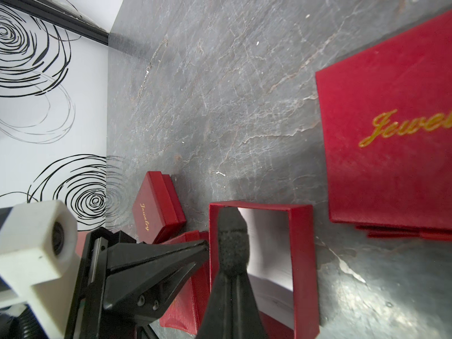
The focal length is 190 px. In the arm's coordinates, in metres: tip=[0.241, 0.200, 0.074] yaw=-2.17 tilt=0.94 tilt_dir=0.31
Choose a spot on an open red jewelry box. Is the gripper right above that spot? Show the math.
Open red jewelry box: at (302, 249)
Going straight down, the gripper lands at: (299, 246)
Gap right in the image ≈ 0.012 m
Gap up in the image ≈ 0.004 m
Image right, in the arm's axes = (cos(yaw), sin(yaw)) = (cos(-2.17), sin(-2.17)) = (-0.564, -0.826)
Image up, in the arm's axes = (-sin(yaw), cos(yaw)) = (0.826, -0.564)
Move = gap right · image right + gap up · image up = 0.012 · (-0.564, -0.826) + 0.004 · (0.826, -0.564) = (-0.003, -0.012) m
Goal = tip + move = (0.241, 0.200) + (-0.003, -0.012) = (0.238, 0.188) m
Distance to move = √((-0.003)² + (-0.012)²) = 0.012 m
Lined up (within 0.02 m)? 0.012 < 0.02, so yes
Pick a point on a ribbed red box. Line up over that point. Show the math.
Ribbed red box: at (195, 301)
Going straight down, the gripper lands at: (299, 246)
Gap right in the image ≈ -0.084 m
Gap up in the image ≈ -0.060 m
Image right, in the arm's axes = (cos(yaw), sin(yaw)) = (cos(-2.17), sin(-2.17)) = (-0.564, -0.826)
Image up, in the arm's axes = (-sin(yaw), cos(yaw)) = (0.826, -0.564)
Move = gap right · image right + gap up · image up = -0.084 · (-0.564, -0.826) + (-0.060) · (0.826, -0.564) = (-0.002, 0.103) m
Goal = tip + move = (0.241, 0.200) + (-0.002, 0.103) = (0.239, 0.303) m
Distance to move = √((-0.002)² + 0.103²) = 0.103 m
Lined up to begin with (within 0.02 m)? 0.103 ≥ 0.02, so no
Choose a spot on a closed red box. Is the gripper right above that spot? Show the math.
Closed red box: at (155, 211)
Going straight down, the gripper lands at: (299, 246)
Gap right in the image ≈ -0.176 m
Gap up in the image ≈ 0.007 m
Image right, in the arm's axes = (cos(yaw), sin(yaw)) = (cos(-2.17), sin(-2.17)) = (-0.564, -0.826)
Image up, in the arm's axes = (-sin(yaw), cos(yaw)) = (0.826, -0.564)
Move = gap right · image right + gap up · image up = -0.176 · (-0.564, -0.826) + 0.007 · (0.826, -0.564) = (0.105, 0.141) m
Goal = tip + move = (0.241, 0.200) + (0.105, 0.141) = (0.346, 0.341) m
Distance to move = √(0.105² + 0.141²) = 0.176 m
Lined up (within 0.02 m)? 0.176 ≥ 0.02, so no
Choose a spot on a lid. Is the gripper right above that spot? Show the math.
Lid: at (405, 132)
Going straight down, the gripper lands at: (299, 246)
Gap right in the image ≈ 0.063 m
Gap up in the image ≈ 0.065 m
Image right, in the arm's axes = (cos(yaw), sin(yaw)) = (cos(-2.17), sin(-2.17)) = (-0.564, -0.826)
Image up, in the arm's axes = (-sin(yaw), cos(yaw)) = (0.826, -0.564)
Move = gap right · image right + gap up · image up = 0.063 · (-0.564, -0.826) + 0.065 · (0.826, -0.564) = (0.018, -0.089) m
Goal = tip + move = (0.241, 0.200) + (0.018, -0.089) = (0.259, 0.111) m
Distance to move = √(0.018² + (-0.089)²) = 0.091 m
Lined up (within 0.02 m)? 0.091 ≥ 0.02, so no
